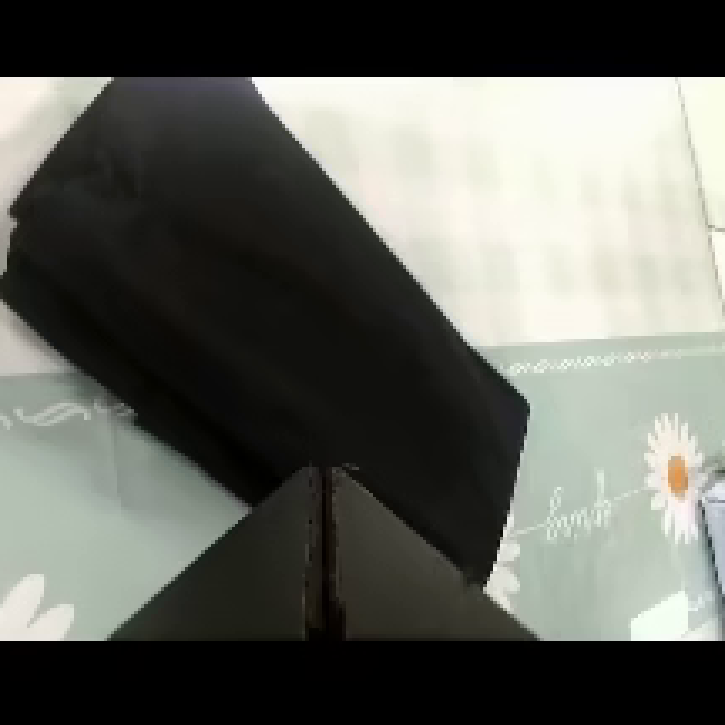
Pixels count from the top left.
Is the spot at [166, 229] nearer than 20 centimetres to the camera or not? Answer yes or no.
No.

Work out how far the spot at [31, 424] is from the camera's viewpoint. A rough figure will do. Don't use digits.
Thirty-four centimetres.

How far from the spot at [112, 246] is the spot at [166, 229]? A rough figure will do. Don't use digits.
Three centimetres.

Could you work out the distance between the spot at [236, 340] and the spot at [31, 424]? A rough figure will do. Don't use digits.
Eleven centimetres.

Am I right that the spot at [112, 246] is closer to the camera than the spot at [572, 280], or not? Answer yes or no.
Yes.

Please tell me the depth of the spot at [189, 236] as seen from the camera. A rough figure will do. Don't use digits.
Thirty-nine centimetres.

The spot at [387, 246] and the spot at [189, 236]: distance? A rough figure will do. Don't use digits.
Fourteen centimetres.

